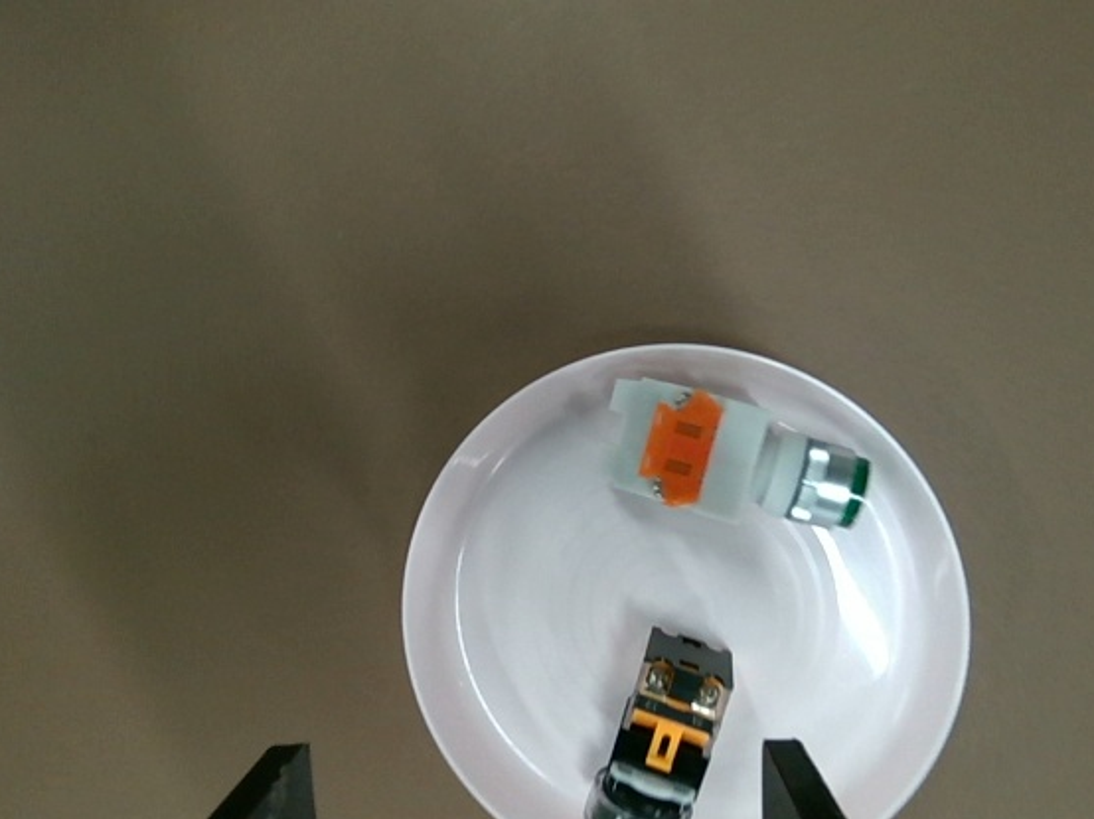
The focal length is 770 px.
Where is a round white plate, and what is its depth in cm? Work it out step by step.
Position in the image: (540, 581)
Endpoints: (443, 751), (926, 480)
Span in pixels = √((926 − 443)² + (751 − 480)²) = 554 px
Actual span ≈ 18.5 cm
Distance from the camera = focal length × actual span ÷ span in pixels = 770 × 18.5 ÷ 554 = 25.7 cm
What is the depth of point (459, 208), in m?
0.267
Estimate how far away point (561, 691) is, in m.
0.275
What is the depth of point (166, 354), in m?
0.289
